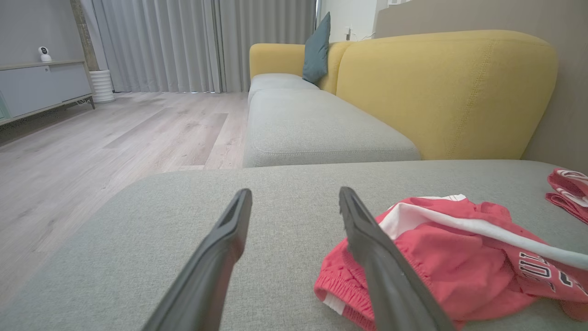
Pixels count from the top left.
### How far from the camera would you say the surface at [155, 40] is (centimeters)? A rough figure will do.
308 centimetres.

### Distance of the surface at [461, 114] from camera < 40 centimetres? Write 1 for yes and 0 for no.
0

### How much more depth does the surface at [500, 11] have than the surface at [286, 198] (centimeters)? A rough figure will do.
41 centimetres.

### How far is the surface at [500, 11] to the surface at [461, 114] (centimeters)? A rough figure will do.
53 centimetres.

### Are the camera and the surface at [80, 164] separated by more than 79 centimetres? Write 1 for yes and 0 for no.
1

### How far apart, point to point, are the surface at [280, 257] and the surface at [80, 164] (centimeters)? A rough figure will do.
158 centimetres.

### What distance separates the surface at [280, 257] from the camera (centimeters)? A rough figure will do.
25 centimetres.

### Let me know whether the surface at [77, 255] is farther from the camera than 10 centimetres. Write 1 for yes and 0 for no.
1

